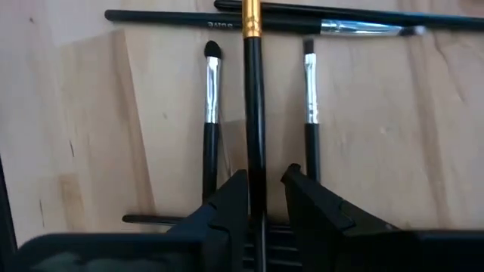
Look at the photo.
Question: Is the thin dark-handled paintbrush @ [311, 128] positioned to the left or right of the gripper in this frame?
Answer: From what I can see, right.

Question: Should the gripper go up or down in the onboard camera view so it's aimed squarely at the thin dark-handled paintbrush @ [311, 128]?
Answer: The gripper should go up.

